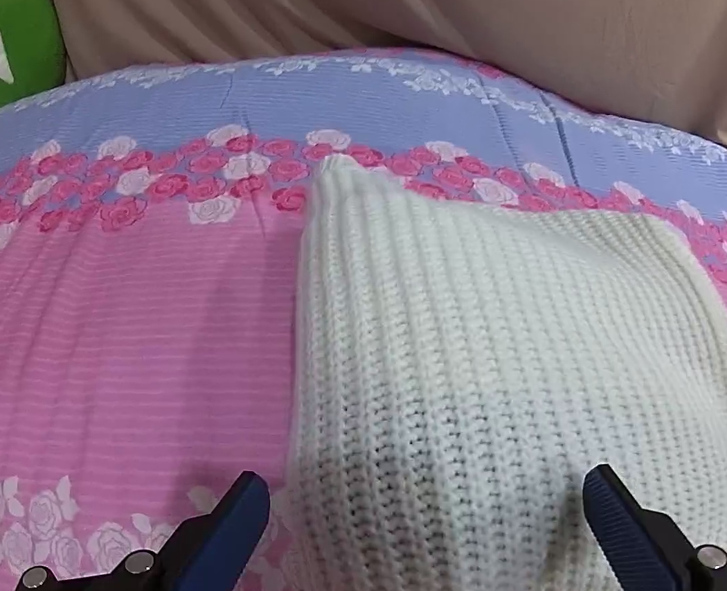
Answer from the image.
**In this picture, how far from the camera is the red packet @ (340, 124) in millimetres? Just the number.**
can't see any red packet

**Give the pixel coordinates of the pink rose-print bed cover.**
(77, 352)

